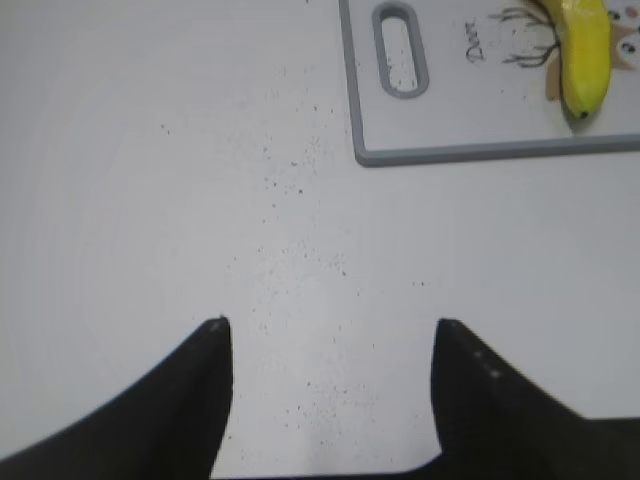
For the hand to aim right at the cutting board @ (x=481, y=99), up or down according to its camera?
up

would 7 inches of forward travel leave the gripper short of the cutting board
yes

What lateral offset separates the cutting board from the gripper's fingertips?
4.9 inches to the right

